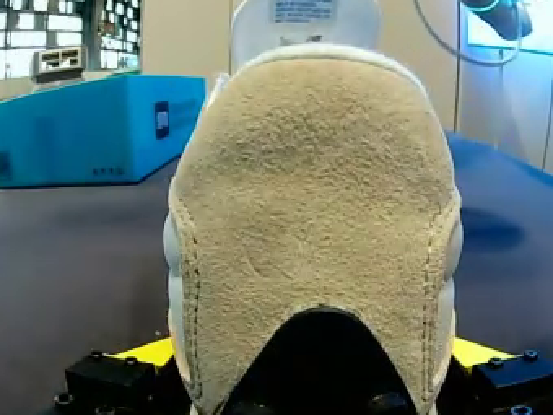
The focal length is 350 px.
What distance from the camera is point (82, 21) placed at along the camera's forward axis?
19.248ft

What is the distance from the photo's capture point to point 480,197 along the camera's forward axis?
13.38 inches

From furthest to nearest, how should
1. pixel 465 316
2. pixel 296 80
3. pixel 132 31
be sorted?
pixel 132 31, pixel 465 316, pixel 296 80

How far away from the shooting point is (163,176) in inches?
17.96

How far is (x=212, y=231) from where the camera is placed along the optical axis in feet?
0.22

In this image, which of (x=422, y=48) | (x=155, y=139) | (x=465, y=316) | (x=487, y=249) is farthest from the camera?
(x=422, y=48)

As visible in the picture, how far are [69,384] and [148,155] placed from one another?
425 mm

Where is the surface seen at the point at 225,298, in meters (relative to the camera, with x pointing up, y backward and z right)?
(-0.018, -0.068, -0.011)

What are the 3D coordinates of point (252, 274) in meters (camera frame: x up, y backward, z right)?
(-0.013, -0.067, -0.005)

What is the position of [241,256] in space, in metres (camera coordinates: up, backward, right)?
(-0.010, -0.067, -0.007)

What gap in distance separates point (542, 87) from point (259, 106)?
2.61 metres

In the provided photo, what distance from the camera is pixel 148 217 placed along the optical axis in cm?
31.5

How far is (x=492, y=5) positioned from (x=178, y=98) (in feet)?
1.90

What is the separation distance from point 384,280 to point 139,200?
1.128 feet

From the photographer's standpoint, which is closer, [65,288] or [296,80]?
[296,80]

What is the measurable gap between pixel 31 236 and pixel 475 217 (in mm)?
429

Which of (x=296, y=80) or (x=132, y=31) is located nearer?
(x=296, y=80)

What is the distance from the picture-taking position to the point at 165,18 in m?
2.35

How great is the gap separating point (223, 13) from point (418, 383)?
267.1 centimetres

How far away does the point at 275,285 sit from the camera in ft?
0.22

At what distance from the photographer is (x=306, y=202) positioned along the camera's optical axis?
6.5 centimetres

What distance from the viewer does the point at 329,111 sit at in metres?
0.06

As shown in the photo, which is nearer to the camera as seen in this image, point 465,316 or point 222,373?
point 222,373
